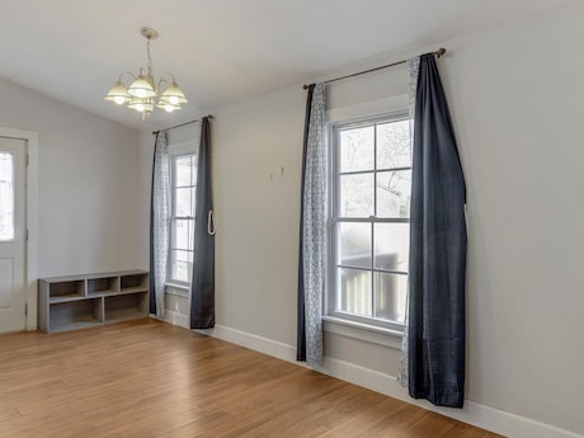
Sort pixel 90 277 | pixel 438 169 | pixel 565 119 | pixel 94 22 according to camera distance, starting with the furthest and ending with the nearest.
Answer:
pixel 90 277
pixel 94 22
pixel 438 169
pixel 565 119

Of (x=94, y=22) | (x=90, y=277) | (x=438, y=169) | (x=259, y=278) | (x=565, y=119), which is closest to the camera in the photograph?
(x=565, y=119)

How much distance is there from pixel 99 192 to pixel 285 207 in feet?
9.46

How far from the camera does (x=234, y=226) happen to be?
14.5 ft

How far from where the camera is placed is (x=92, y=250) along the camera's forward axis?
217 inches

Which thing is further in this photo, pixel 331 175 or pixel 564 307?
pixel 331 175

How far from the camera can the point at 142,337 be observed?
4.68 meters

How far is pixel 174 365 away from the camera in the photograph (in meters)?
3.80

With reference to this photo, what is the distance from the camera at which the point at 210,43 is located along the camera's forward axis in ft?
11.1

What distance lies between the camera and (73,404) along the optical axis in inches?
118

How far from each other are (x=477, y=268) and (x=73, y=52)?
3792 millimetres

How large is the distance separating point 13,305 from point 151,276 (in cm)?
149

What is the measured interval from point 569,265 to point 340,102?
6.46ft

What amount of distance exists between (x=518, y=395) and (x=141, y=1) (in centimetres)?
348

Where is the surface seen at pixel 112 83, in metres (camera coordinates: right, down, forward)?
(-1.82, -1.38, 4.40)

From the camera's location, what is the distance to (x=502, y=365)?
8.57ft

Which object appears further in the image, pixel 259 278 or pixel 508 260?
pixel 259 278

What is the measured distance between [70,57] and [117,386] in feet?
9.60

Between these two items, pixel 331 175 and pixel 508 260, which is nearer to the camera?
pixel 508 260

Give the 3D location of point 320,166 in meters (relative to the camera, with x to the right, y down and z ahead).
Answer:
(0.23, -0.42, 3.51)

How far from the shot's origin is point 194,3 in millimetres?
2891

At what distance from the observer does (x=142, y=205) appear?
5840mm

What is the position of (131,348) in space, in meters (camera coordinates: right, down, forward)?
(-1.57, 1.27, 4.28)
